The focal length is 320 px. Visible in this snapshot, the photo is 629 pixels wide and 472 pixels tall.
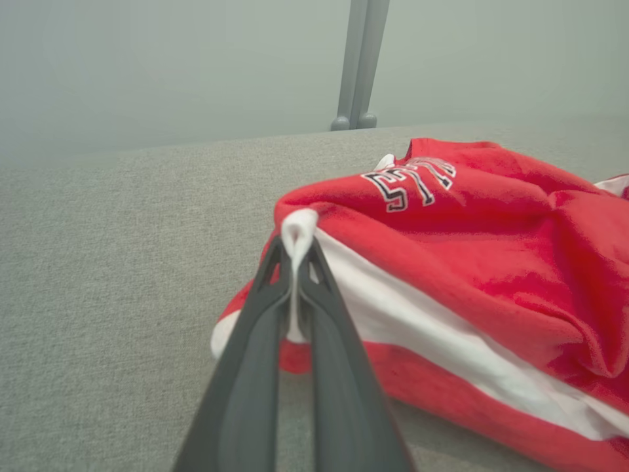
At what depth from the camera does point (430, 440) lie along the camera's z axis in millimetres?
154

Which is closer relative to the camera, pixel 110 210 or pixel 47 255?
pixel 47 255

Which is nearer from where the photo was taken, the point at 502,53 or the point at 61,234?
the point at 61,234

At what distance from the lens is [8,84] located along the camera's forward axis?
0.453m

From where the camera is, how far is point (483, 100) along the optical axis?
29.32 inches

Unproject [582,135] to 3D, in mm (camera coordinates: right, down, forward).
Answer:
(329, -124, 409)

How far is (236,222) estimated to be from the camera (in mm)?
240

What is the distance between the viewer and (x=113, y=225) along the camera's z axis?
229 mm

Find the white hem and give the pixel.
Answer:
[299, 230]

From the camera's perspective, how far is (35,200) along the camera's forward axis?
246 mm

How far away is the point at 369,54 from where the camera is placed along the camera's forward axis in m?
0.604

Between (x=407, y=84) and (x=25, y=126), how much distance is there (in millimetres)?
731

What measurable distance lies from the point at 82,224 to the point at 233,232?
0.118m

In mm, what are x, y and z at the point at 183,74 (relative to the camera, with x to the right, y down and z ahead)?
(-227, -281, 526)

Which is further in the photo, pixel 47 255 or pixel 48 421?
pixel 47 255

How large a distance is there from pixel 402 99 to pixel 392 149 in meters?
0.420

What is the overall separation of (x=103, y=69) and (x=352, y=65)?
17.38 inches

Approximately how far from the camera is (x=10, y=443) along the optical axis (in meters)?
0.131
